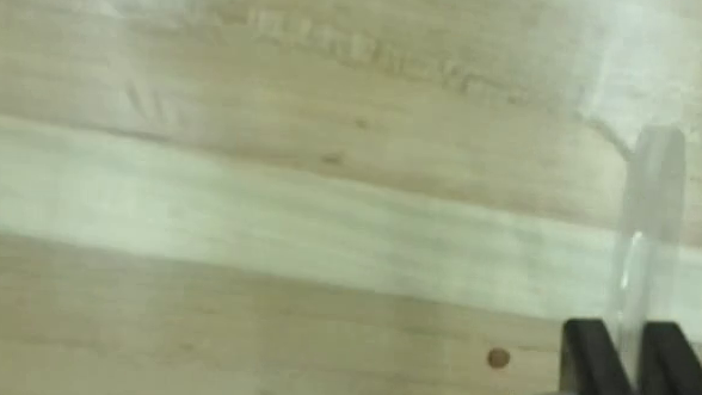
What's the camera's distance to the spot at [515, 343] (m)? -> approx. 0.225 metres
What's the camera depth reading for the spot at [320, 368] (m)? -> approx. 0.222 metres
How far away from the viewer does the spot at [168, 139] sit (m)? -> approx. 0.211 metres
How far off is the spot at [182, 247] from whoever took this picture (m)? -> approx. 0.215 metres
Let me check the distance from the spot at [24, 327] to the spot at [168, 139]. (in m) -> approx. 0.056 metres
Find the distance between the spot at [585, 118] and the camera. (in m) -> approx. 0.218 metres
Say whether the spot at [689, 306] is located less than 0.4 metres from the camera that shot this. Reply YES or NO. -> YES
